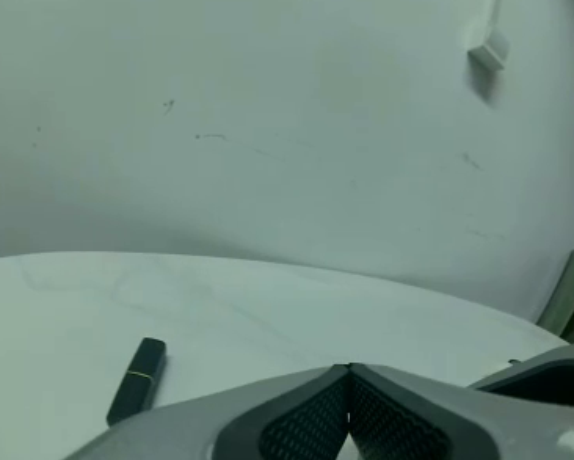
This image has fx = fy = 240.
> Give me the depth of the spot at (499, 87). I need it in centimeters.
38 centimeters
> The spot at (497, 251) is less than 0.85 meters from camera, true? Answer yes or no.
Yes
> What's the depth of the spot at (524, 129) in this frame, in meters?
0.41 meters
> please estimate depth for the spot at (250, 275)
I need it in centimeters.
36 centimeters
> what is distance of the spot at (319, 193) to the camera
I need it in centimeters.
41 centimeters
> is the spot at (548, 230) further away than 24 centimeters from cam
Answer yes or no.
Yes
